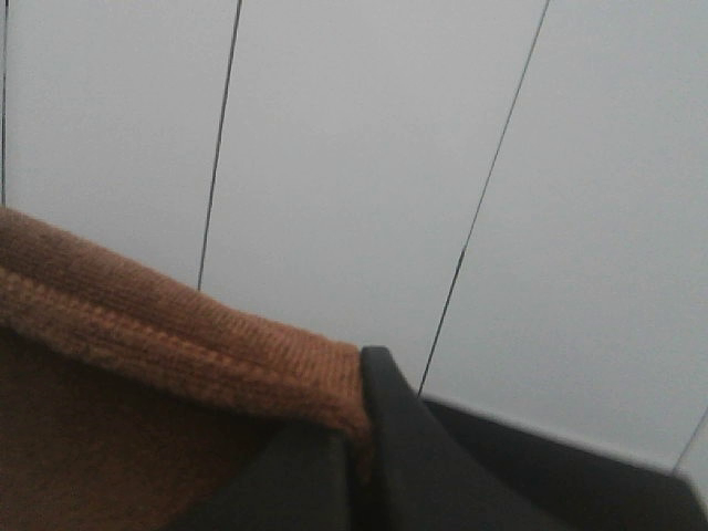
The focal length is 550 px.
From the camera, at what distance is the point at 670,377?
0.709 metres

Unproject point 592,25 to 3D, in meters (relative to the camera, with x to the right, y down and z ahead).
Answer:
(0.260, -0.241, 0.610)

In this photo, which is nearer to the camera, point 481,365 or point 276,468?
point 276,468

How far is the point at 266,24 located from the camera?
68.7 cm

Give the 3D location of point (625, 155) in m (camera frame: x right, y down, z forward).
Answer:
(0.311, -0.105, 0.641)

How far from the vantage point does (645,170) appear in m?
0.642

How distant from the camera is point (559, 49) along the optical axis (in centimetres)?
62.4

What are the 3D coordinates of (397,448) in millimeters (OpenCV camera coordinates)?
(6, 29, 79)

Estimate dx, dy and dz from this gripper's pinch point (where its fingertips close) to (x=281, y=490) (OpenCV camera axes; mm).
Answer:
(-9, -1, -52)

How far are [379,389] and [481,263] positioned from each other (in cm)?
64.2

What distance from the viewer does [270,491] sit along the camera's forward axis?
0.068 m

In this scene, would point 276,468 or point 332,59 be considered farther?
point 332,59

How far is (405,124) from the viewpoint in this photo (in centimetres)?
68.6

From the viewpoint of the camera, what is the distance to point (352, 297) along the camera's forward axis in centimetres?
78.0

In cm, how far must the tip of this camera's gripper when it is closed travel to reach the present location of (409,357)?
69.2

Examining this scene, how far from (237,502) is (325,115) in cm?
66.8

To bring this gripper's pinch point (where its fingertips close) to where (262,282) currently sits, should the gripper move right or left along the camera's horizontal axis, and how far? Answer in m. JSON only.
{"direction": "left", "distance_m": 0.133}

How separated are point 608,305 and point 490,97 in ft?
0.979

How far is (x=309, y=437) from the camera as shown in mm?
82

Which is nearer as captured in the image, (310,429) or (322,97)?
(310,429)

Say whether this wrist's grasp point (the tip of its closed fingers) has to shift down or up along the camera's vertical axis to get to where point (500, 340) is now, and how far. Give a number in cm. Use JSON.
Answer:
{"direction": "down", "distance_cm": 9.5}

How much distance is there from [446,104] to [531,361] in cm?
35.7

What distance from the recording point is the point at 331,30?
673mm

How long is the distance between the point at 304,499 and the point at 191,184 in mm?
755

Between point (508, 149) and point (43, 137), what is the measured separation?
2.124 feet
